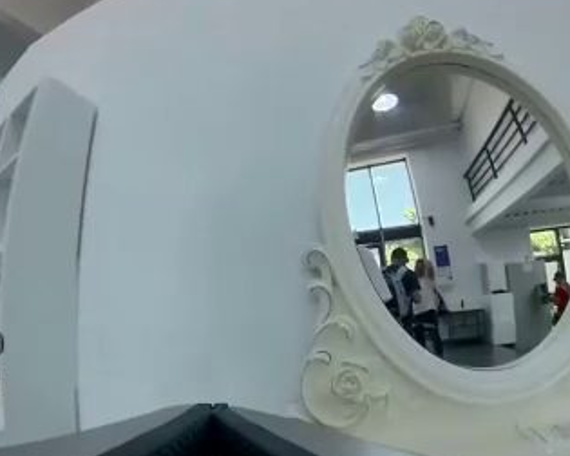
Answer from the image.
What's the depth of the surface at x=297, y=221 in this frame? (Unit: m) A rough figure will do. Number only.
0.56
The surface at x=109, y=120 vs the surface at x=252, y=180, which is nearer the lens?
surface at x=252, y=180
How far away does the surface at x=237, y=180 sit from the point where this was shot? (Unit: m) A rough figure will do. Number only.
0.62
Looking at this photo, what's the depth of the surface at x=145, y=111? (Unit: m) A rough figure will do. Number only.
0.79
Tell me if the surface at x=174, y=199 is beyond 0.5 m from the camera.
yes
What depth would a depth sensor at the camera report for the surface at x=210, y=180? (Unit: m) A rough figure will do. Number only.
0.64
